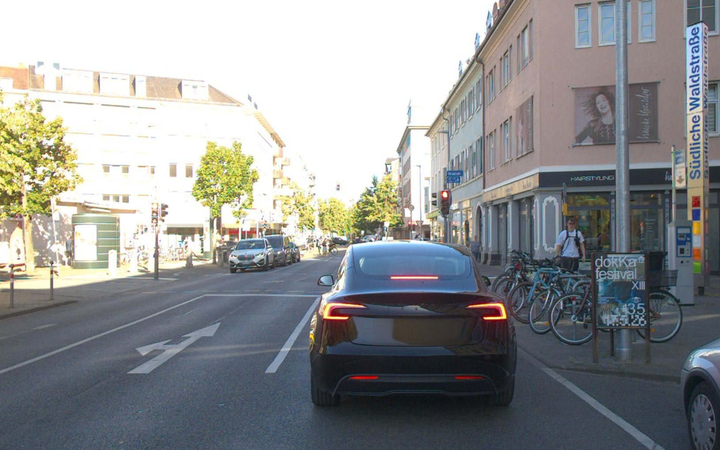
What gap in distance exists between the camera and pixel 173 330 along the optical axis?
1200 cm

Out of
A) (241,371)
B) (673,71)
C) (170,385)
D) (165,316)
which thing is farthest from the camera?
(673,71)

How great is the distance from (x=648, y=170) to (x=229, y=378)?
21.9 metres

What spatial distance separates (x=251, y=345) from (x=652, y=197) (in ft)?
67.0

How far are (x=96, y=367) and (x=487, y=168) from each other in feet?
105

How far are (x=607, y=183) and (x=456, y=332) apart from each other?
73.8 ft

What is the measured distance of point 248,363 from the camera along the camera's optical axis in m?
8.81

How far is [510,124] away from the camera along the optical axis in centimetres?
3284

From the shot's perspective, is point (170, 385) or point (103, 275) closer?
point (170, 385)

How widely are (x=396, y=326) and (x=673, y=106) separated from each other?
23237 millimetres

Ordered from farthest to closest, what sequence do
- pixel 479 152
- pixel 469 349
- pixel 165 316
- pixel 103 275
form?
pixel 479 152, pixel 103 275, pixel 165 316, pixel 469 349

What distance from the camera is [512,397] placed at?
633cm

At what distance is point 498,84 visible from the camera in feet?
117

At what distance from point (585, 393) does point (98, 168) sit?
79019mm

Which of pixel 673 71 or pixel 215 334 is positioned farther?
pixel 673 71

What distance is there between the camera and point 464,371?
18.4ft

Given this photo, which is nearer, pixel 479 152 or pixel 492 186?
pixel 492 186

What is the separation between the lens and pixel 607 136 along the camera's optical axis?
2636 cm

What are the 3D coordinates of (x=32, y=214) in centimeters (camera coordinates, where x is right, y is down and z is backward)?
(-1813, -54, -4023)

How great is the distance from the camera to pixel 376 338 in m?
5.67

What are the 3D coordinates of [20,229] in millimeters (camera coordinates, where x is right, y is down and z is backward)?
(-16384, 206, -35024)

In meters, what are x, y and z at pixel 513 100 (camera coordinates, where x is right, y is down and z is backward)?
(6.95, -5.37, -31.97)

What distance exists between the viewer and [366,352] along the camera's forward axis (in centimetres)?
563
